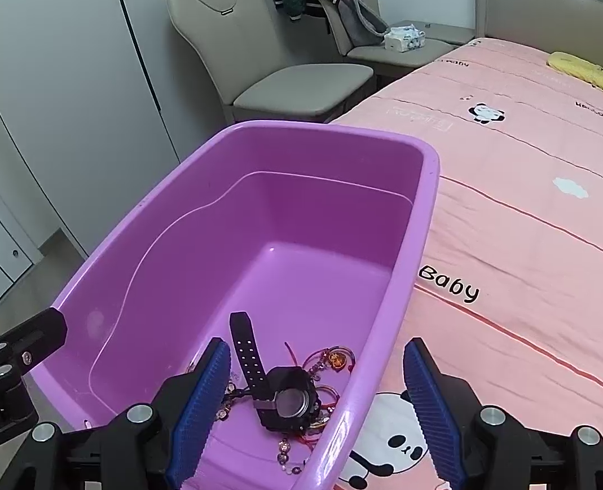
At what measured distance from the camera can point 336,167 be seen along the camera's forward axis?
0.381 m

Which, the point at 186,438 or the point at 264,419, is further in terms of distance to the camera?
the point at 264,419

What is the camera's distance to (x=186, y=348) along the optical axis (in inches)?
14.96

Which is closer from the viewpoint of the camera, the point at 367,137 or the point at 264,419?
the point at 264,419

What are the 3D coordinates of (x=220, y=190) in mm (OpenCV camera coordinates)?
(-96, -65, 397)

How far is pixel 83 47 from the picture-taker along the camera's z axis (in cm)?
80.7

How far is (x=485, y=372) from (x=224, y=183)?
1.207ft

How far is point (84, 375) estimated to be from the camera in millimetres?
244

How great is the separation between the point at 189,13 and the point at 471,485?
1222mm

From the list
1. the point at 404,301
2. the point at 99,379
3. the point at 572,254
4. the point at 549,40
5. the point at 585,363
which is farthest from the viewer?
the point at 549,40

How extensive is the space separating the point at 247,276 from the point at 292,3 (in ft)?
4.178

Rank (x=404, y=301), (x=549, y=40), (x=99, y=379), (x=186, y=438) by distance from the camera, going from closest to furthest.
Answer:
(x=186, y=438), (x=404, y=301), (x=99, y=379), (x=549, y=40)

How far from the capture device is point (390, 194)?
1.202 feet

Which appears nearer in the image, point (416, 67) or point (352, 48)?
point (416, 67)

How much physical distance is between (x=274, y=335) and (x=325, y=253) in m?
0.134

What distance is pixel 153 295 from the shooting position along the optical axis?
1.078ft

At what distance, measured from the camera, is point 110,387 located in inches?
10.74

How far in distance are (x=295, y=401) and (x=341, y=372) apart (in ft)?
0.228

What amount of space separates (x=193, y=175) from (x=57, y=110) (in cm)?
89.8

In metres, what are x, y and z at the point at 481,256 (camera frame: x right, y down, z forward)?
(0.246, 0.014, 0.429)

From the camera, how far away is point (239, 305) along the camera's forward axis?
434 millimetres

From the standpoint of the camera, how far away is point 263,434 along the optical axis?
0.313 metres

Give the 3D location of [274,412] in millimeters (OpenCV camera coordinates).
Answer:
(-25, 147, 280)
